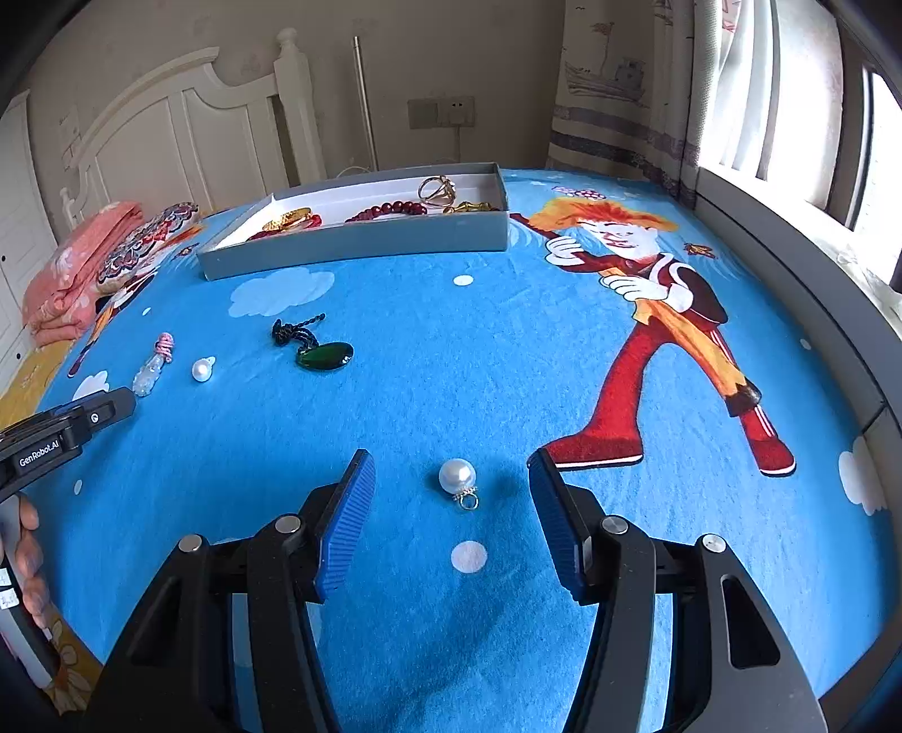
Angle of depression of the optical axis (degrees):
46
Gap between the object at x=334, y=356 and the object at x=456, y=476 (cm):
8
